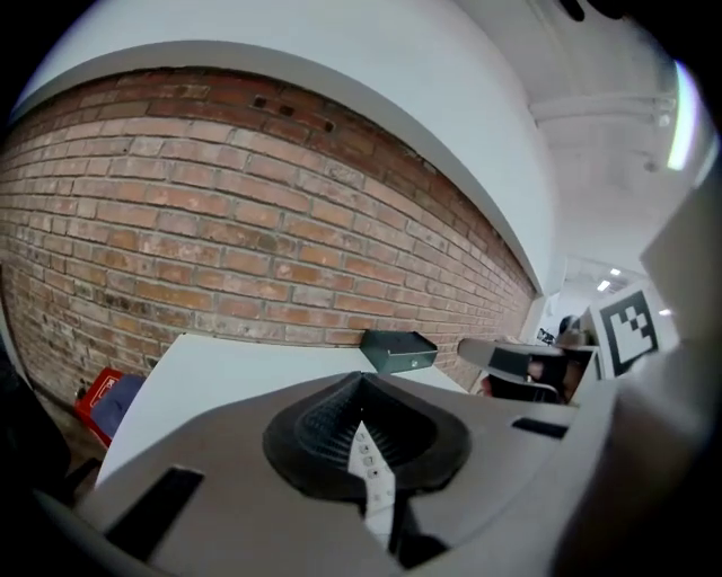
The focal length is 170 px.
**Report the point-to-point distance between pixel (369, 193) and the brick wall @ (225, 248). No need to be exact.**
0.41 metres

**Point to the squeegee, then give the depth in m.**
I'd need a view that shows the squeegee, and this one doesn't.

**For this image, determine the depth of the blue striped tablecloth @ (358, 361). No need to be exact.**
This image doesn't seem to have a blue striped tablecloth in it.

